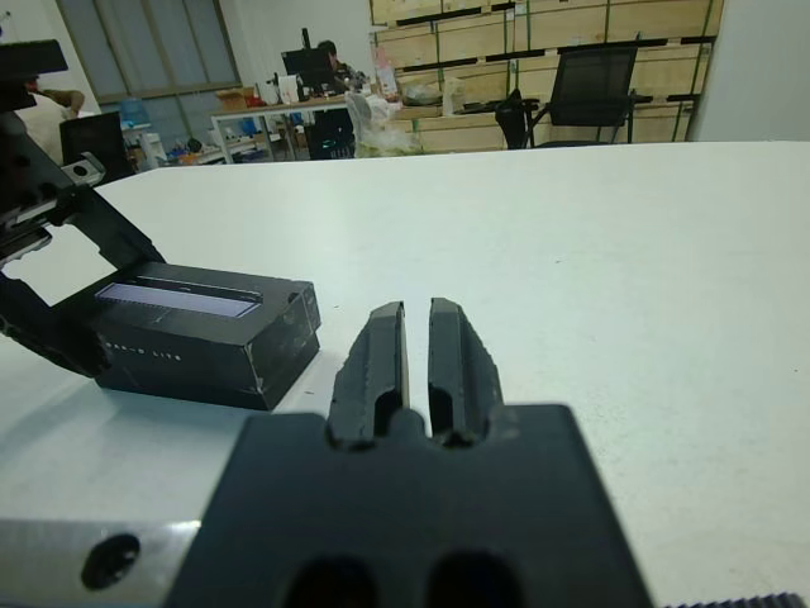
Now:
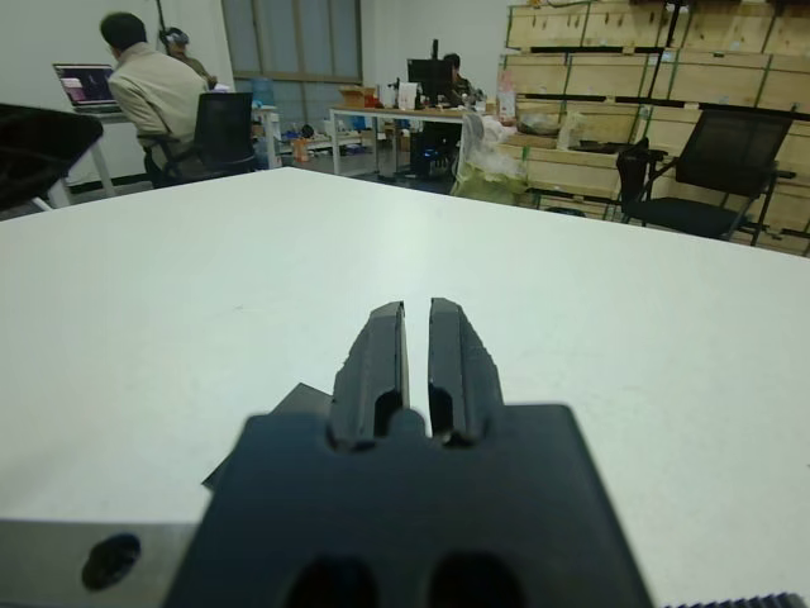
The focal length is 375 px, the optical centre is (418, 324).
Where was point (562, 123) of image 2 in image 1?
[443, 90]
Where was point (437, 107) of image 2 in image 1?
[323, 96]
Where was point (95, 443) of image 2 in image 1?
out of view
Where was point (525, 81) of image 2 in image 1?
[400, 55]
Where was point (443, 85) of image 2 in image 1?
[323, 73]
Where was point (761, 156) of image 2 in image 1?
[619, 86]
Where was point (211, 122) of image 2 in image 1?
[80, 152]
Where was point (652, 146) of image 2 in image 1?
[524, 96]
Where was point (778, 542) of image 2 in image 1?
[515, 303]
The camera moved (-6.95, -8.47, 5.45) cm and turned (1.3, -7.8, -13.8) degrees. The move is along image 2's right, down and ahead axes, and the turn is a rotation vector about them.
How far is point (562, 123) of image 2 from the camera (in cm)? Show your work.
In image 1: (443, 90)
Lens distortion: small
Corrected for the turn = (443, 90) rotated by (-1.3, 7.8, 13.8) degrees = (549, 114)
Shift in x = 549 - 562 = -13 px
Pixels from centre = 549 - 418 = 131 px
Depth = (focal length * move right - pixels from centre * move ahead) / shift = (375 * (-6.95) - 131 * 5.45) / (-13) = (-2606.25 - 713.95) / (-13) = -3320.2 / (-13) = 255.4 cm
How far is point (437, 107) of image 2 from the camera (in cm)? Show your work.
In image 1: (323, 96)
Lens distortion: small
Corrected for the turn = (323, 96) rotated by (-1.3, 7.8, 13.8) degrees = (430, 101)
Shift in x = 430 - 437 = -7 px, too small to triangulate
Depth by eye: about 350.5 cm
